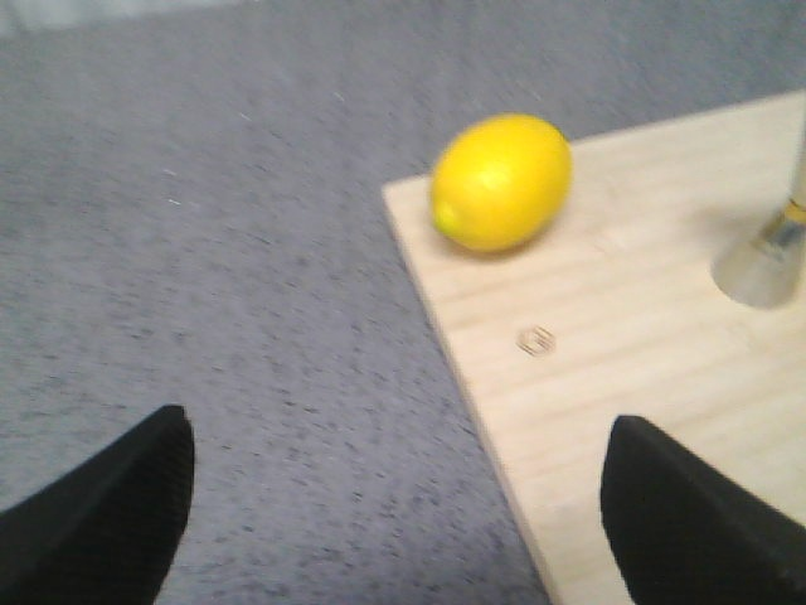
sideways offset the lemon vs gripper
Give it in millimeters. Roughly is fine. -> right: 49
How far is the lemon from the tool's pointing line, up or down, in the wrist camera image in millimeters? Roughly is fine. -> up: 14
Would the lemon remain out ahead of the end effector after it moves 83 mm forward? True or false? -> True.
